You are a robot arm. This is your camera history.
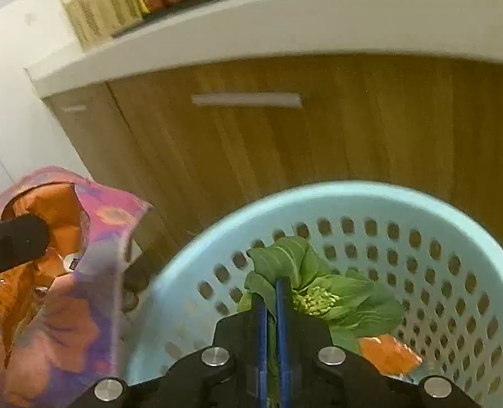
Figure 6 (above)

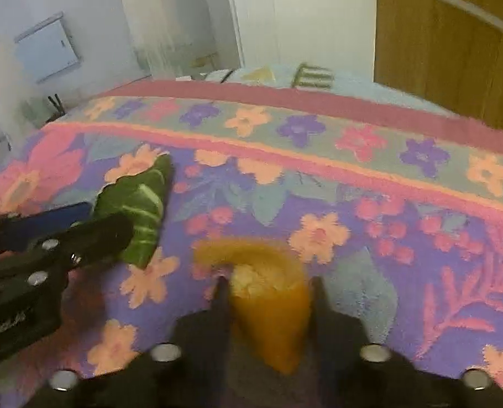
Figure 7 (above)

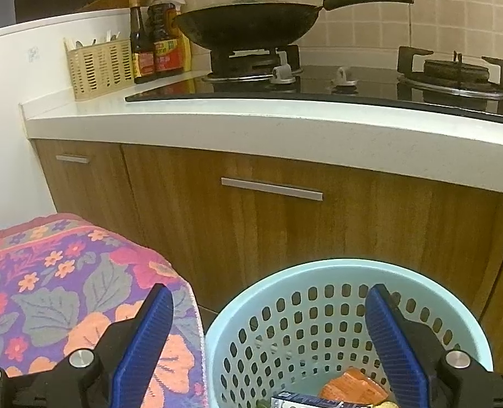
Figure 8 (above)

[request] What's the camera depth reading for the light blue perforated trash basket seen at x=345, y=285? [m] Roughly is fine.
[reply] 0.39 m
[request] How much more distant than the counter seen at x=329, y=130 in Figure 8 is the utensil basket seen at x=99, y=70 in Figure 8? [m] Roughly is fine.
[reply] 0.46 m
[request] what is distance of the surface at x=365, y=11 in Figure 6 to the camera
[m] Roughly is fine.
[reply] 0.19 m
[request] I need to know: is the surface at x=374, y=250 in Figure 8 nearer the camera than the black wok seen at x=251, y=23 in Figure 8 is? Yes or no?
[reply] yes
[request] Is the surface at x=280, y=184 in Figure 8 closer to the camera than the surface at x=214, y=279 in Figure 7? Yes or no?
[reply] no
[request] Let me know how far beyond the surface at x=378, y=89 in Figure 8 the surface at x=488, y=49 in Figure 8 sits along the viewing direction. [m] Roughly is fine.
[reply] 0.17 m
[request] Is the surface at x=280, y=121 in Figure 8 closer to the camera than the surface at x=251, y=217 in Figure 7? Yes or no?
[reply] no
